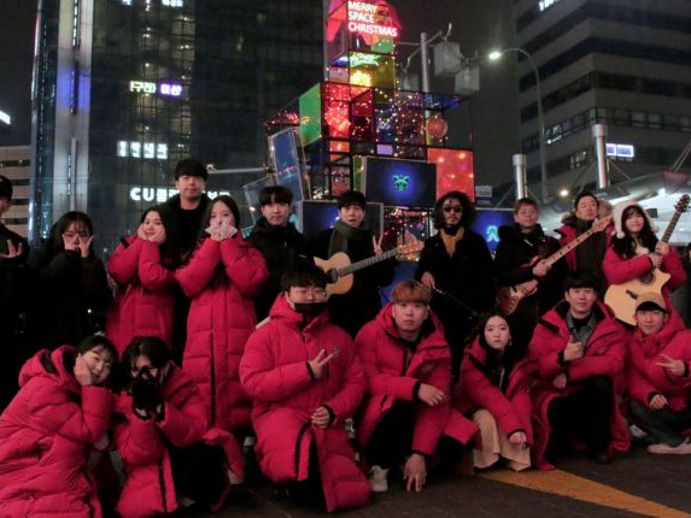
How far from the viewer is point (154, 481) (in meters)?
3.99

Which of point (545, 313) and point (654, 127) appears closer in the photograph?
point (545, 313)

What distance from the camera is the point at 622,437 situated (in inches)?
213

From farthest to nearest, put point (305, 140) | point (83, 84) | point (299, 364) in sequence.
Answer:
point (83, 84) > point (305, 140) > point (299, 364)

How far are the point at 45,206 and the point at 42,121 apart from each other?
28.2 feet

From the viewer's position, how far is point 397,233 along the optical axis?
38.2 ft

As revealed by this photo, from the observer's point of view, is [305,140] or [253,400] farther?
[305,140]

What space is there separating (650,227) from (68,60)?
65.2m

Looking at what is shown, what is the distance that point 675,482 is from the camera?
466cm

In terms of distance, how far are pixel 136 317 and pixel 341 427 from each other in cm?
172

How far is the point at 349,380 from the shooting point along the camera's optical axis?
15.0 ft

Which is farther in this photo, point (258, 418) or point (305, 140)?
point (305, 140)

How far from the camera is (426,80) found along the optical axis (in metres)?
16.4

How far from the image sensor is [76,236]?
507cm

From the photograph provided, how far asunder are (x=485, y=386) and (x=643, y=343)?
1.39 metres

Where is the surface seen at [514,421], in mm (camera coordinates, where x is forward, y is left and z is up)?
(4939, -1198, -1153)

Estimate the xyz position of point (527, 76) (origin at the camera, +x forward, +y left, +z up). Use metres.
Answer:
(77.10, -20.08, 20.16)

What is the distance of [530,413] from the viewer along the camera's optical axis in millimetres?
5079

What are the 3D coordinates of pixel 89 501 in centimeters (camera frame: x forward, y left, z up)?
(387, 144, -137)

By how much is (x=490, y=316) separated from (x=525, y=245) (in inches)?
55.6

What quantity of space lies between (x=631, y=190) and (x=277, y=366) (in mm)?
13027

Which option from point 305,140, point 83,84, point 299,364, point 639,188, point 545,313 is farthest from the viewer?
point 83,84

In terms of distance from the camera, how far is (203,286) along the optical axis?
4.81 metres
